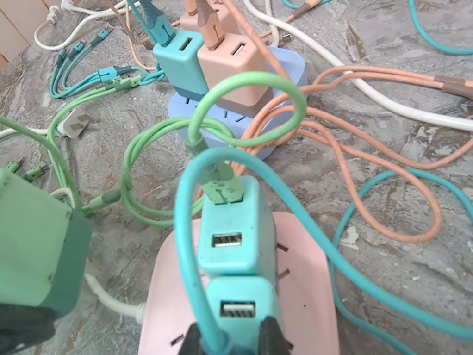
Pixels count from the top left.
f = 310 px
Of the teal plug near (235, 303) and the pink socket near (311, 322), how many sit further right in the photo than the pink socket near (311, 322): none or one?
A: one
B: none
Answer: B
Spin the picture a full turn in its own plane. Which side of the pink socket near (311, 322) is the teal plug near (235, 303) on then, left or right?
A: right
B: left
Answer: B
